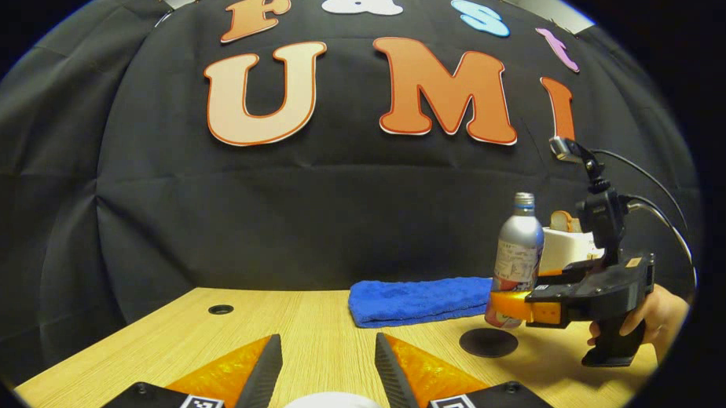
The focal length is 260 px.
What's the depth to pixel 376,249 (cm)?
Approximately 58.5 cm.
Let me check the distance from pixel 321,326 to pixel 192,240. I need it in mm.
My estimate is 405 mm.
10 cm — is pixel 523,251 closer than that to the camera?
no
